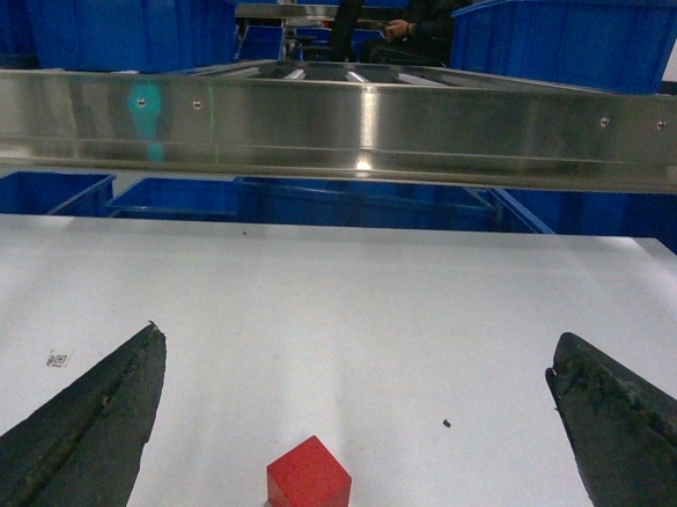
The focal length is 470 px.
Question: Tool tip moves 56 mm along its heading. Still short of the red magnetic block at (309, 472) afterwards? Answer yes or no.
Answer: Yes

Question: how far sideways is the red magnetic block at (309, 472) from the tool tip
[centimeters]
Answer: 1.3 cm to the left

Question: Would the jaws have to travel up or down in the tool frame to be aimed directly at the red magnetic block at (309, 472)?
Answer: Down

